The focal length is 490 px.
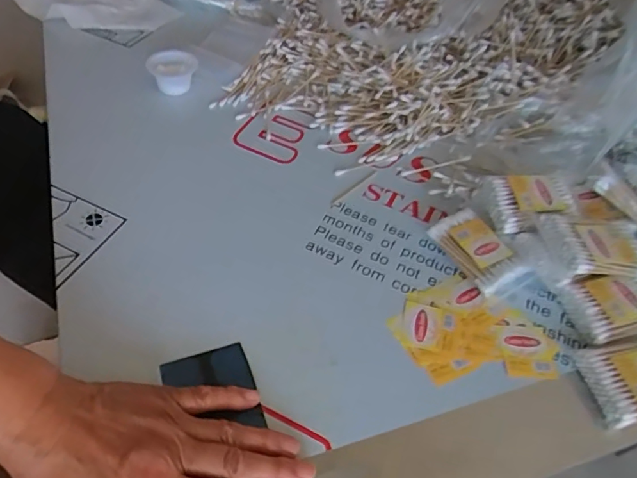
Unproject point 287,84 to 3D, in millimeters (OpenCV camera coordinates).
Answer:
(-36, -176, 562)

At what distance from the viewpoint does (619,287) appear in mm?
418

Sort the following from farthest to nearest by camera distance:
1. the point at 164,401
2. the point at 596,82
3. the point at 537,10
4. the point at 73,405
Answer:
the point at 537,10
the point at 596,82
the point at 164,401
the point at 73,405

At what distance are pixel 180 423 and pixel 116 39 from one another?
0.501m

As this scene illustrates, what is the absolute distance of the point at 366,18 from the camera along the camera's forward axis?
2.021 feet

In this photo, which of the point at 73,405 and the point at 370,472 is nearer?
the point at 73,405

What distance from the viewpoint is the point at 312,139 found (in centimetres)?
51.7

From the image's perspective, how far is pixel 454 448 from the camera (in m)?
0.324

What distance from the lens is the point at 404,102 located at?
0.530 meters

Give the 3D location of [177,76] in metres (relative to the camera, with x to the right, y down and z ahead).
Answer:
(-0.150, -0.171, 0.512)

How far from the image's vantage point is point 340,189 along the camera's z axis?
1.550 ft

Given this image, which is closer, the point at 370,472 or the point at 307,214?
the point at 370,472

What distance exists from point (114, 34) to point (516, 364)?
573mm

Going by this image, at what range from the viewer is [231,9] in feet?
2.173

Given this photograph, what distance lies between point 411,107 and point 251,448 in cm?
37.9

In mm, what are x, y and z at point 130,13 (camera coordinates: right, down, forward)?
(-244, -294, 627)

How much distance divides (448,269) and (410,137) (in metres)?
0.159

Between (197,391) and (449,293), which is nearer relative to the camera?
(197,391)

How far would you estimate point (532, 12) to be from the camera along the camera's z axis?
619 mm

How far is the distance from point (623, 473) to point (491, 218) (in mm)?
633

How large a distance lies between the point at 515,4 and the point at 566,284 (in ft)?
1.309

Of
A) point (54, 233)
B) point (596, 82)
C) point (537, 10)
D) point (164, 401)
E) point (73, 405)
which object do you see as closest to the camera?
point (73, 405)

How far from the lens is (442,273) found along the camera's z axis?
42.8 centimetres
